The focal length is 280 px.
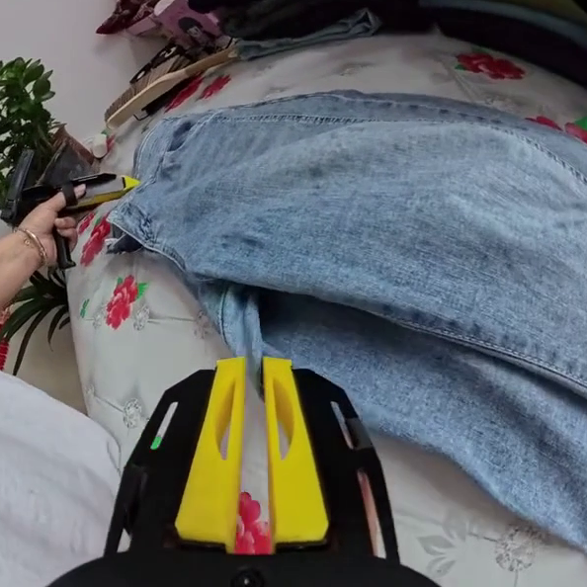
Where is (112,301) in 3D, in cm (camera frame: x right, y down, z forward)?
(-26.3, 0.0, 35.4)

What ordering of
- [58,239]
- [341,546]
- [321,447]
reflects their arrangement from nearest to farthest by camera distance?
[341,546] → [321,447] → [58,239]

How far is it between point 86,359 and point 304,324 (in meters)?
0.350

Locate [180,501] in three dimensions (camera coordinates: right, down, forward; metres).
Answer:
(-0.027, 0.050, 0.050)

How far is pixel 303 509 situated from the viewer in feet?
0.176

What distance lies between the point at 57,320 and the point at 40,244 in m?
0.940

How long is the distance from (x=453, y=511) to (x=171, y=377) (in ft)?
0.828

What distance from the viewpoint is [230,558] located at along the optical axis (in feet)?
0.116

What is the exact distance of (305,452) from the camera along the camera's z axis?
7.1 centimetres

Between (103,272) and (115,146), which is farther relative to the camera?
(115,146)

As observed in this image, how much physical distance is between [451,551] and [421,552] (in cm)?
1.8

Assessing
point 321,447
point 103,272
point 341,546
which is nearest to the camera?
point 341,546

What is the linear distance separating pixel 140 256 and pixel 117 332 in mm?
116

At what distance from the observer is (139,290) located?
1.081 ft

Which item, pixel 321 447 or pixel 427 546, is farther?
pixel 427 546

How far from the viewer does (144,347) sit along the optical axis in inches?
10.84

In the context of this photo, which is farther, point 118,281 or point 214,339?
point 118,281

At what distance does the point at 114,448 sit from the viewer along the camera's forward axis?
21.6cm

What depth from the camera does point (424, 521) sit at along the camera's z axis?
0.380ft

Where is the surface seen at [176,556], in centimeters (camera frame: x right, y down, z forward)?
(-2.1, 4.9, 3.3)

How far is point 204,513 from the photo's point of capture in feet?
0.160

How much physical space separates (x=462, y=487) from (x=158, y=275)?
358 mm

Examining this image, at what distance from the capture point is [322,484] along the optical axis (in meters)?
0.061
